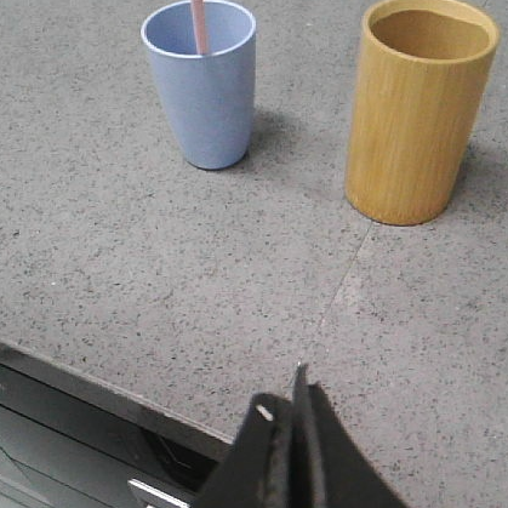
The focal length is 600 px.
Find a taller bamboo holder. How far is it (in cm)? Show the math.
Pixel: (426, 45)
Edge pixels: (355, 92), (470, 127)
Apparent span = sqrt((470 - 355)**2 + (127 - 92)**2) = 120 px
Real span ~ 7.6 cm
Depth = focal length * real span / apparent span = 600 * 7.6 / 120 = 38.0 cm
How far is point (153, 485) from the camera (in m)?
0.601
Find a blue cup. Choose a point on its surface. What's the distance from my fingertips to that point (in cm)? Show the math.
Where the fingertips would meet: at (293, 437), depth ~ 11.7 cm
Blue cup: at (205, 90), depth ~ 40.9 cm
Ahead = object depth - fingertip depth = 40.9 - 11.7 = 29.2 cm
Right of the fingertips ~ -5.3 cm
Down from the fingertips ~ -15.7 cm
Straight-line distance = sqrt(ahead**2 + right**2 + down**2) = sqrt(29.2**2 + (-5.3)**2 + (-15.7)**2) = 33.6 cm
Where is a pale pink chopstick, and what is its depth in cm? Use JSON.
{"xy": [200, 27], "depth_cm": 38.7}
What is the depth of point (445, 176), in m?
0.411
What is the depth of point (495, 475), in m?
0.318
